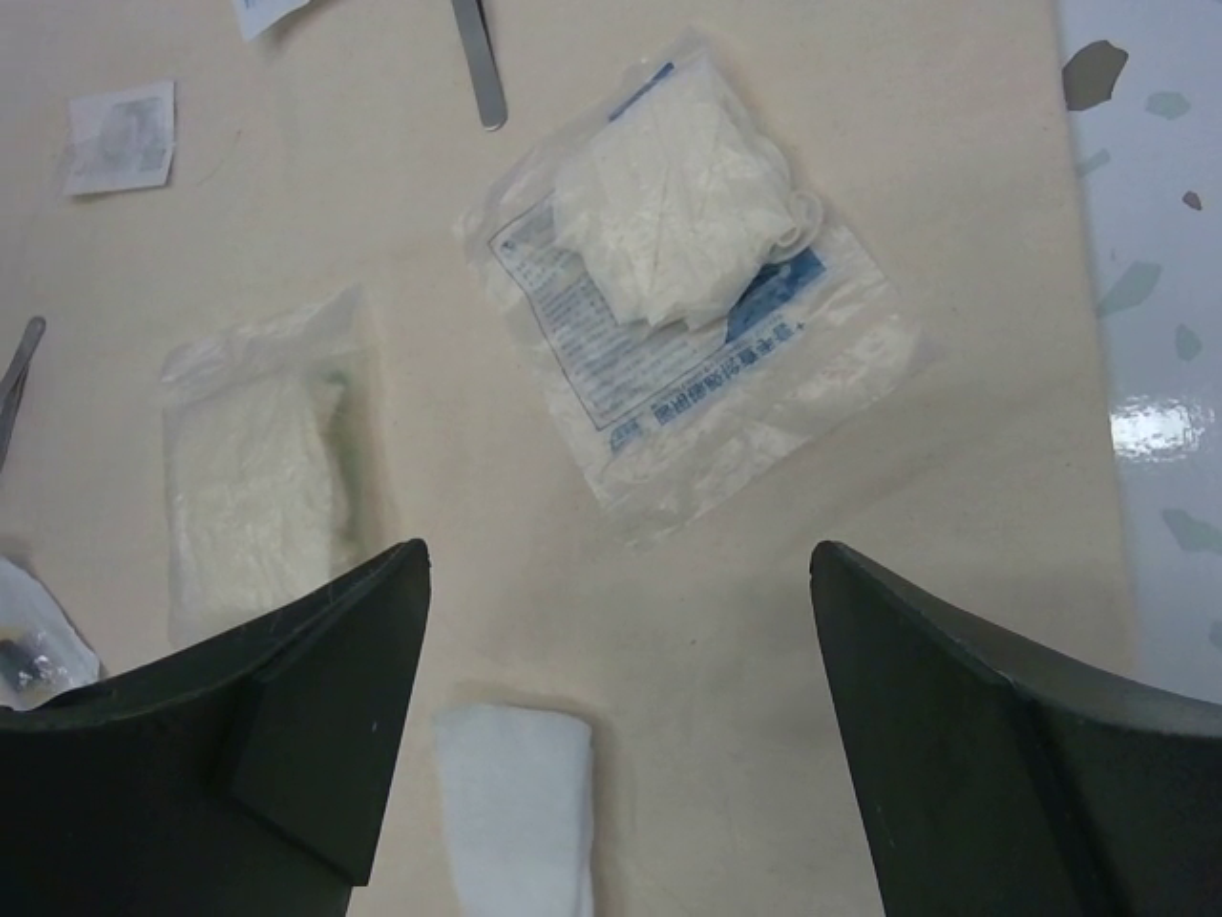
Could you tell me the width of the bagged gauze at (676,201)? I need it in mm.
My estimate is 63 millimetres.

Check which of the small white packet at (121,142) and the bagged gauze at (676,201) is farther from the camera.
I think the small white packet.

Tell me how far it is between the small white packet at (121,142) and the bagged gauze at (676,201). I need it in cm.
Roughly 28.3 centimetres in a straight line.

